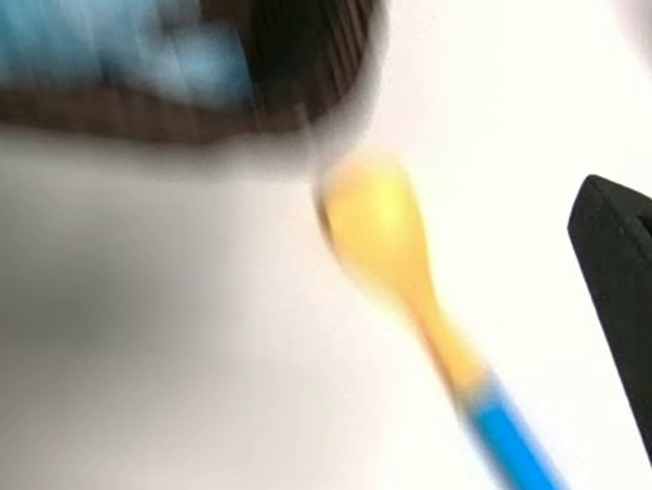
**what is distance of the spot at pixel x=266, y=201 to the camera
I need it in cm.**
39.5

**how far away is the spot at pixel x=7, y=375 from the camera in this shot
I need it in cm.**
34.1

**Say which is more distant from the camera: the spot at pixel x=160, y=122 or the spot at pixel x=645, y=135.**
spot at pixel x=645, y=135

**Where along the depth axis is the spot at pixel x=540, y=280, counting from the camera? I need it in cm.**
41.2

